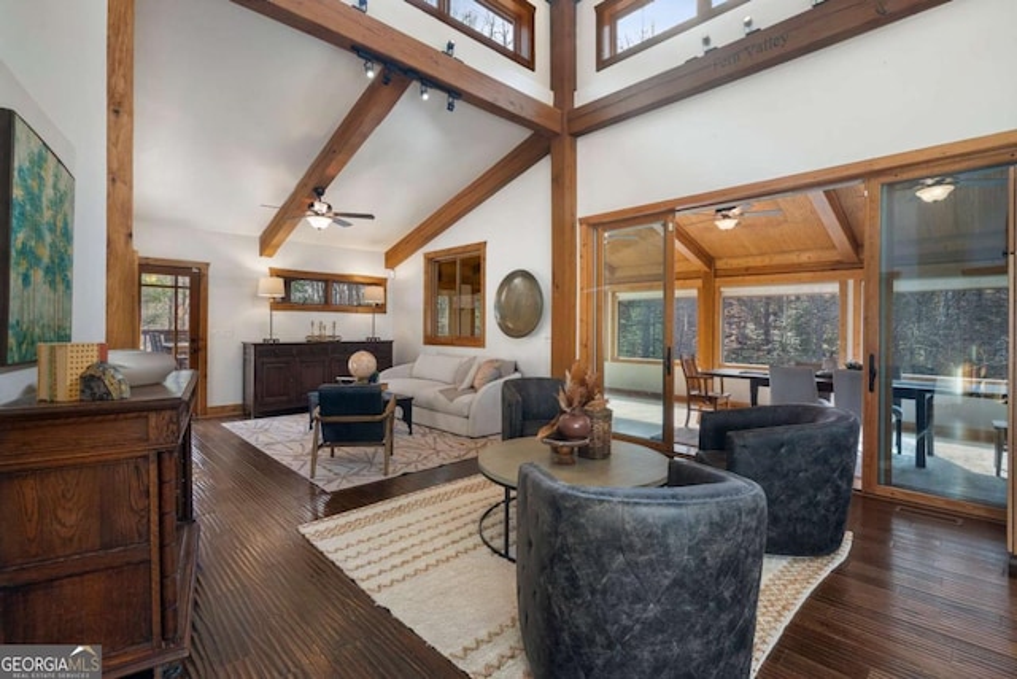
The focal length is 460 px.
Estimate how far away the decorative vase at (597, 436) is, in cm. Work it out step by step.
Opposite edges: (598, 408), (595, 459)
Actual size ≈ 29.6 cm
Apparent size = √((598 − 595)² + (459 − 408)²) = 51 px
Depth = focal length × actual size ÷ apparent size = 460 × 29.6 ÷ 51 = 267.0 cm
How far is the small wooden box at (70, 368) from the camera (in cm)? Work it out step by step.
Opposite edges: (36, 359), (106, 359)
Actual size ≈ 23.5 cm
Apparent size = 106 − 36 = 70 px
Depth = focal length × actual size ÷ apparent size = 460 × 23.5 ÷ 70 = 154.4 cm
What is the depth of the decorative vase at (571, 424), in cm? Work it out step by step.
Opposite edges: (556, 426), (591, 426)
Actual size ≈ 18.9 cm
Apparent size = 591 − 556 = 35 px
Depth = focal length × actual size ÷ apparent size = 460 × 18.9 ÷ 35 = 248.4 cm
